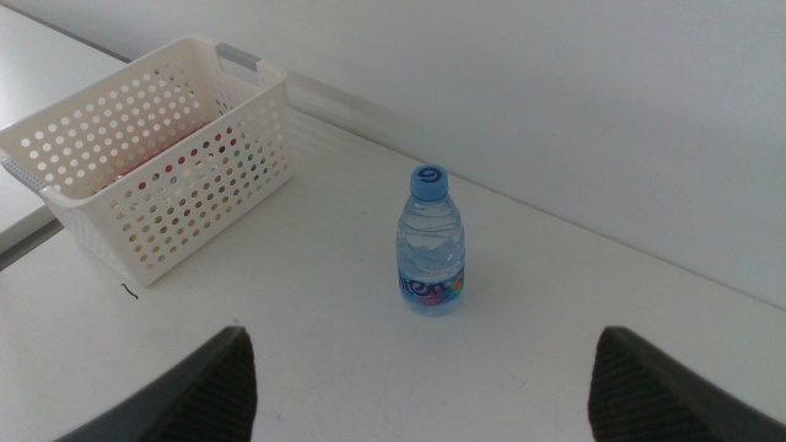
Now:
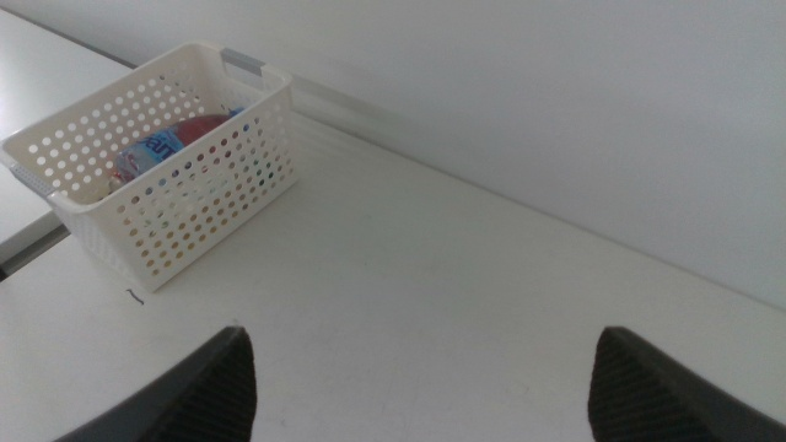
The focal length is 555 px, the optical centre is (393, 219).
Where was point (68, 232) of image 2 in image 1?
[61, 226]
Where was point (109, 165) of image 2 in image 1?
[103, 159]
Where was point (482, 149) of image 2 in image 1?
[477, 145]
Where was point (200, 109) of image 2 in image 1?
[195, 104]
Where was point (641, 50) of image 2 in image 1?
[636, 46]
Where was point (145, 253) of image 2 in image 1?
[138, 248]
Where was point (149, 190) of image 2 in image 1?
[142, 185]
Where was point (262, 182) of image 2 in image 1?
[256, 177]
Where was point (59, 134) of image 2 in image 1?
[52, 128]
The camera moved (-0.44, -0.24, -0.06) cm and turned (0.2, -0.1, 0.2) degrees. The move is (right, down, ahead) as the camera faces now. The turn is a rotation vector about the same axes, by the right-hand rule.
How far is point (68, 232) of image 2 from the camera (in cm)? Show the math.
Same point in image 1: (61, 226)
Lens distortion: small
With the camera's turn undone = (61, 226) rotated by (-0.2, 0.1, -0.2) degrees = (62, 229)
Shift in x = 62 - 68 = -6 px, too small to triangulate
Depth by eye ≈ 65.5 cm
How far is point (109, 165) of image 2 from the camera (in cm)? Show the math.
Same point in image 1: (103, 159)
Lens distortion: small
With the camera's turn undone = (103, 159) rotated by (-0.2, 0.1, -0.2) degrees = (104, 162)
Shift in x = 104 - 109 = -5 px, too small to triangulate
Depth by eye ≈ 66.0 cm
